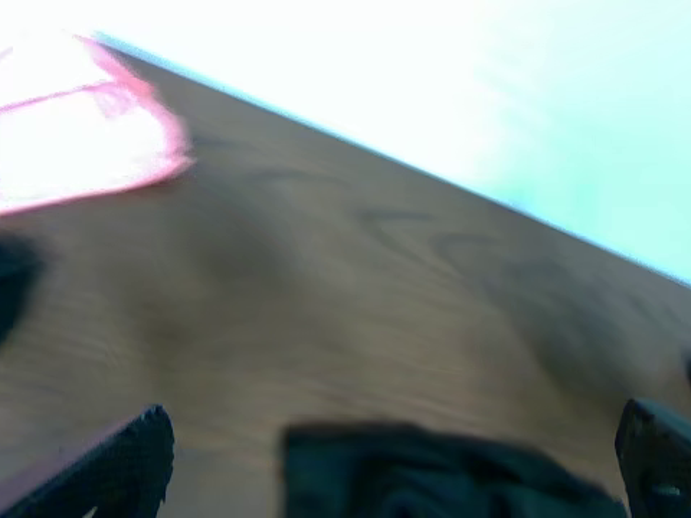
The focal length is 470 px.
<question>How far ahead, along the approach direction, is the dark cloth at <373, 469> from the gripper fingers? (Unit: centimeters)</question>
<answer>18.4</answer>
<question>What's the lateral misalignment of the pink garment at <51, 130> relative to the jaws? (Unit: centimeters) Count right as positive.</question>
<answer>-25.9</answer>
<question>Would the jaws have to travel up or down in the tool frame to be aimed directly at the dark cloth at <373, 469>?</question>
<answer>down</answer>
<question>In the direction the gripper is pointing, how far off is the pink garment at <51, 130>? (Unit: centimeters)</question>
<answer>29.5</answer>
